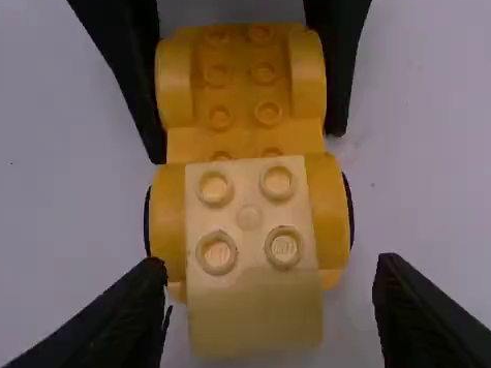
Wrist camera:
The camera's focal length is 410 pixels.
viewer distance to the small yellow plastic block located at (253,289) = 0.10 m
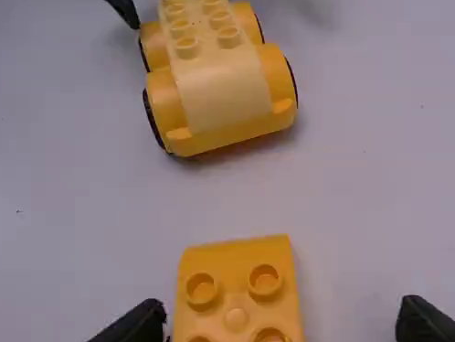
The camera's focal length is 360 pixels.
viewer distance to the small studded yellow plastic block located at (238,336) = 0.09 m
